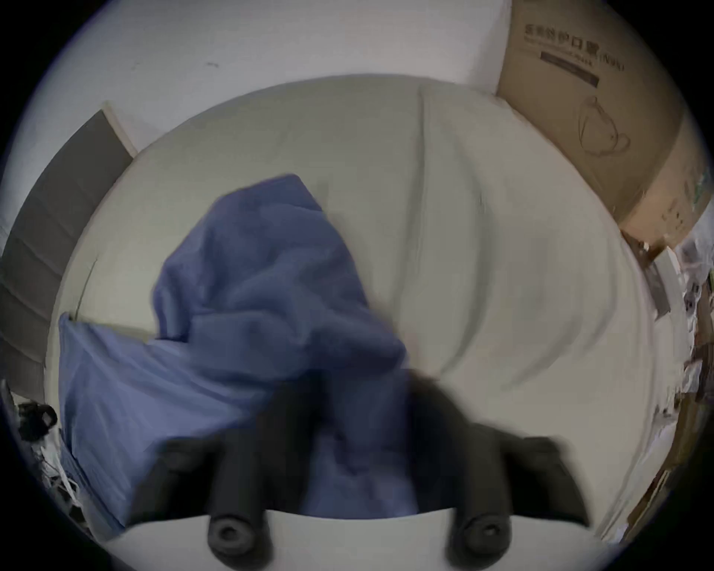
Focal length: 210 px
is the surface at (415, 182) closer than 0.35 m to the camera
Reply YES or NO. YES.
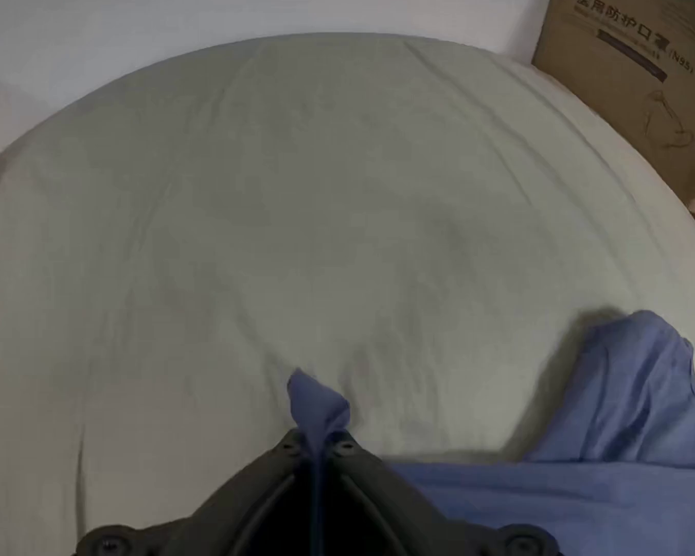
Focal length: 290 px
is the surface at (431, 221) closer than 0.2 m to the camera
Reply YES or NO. YES.
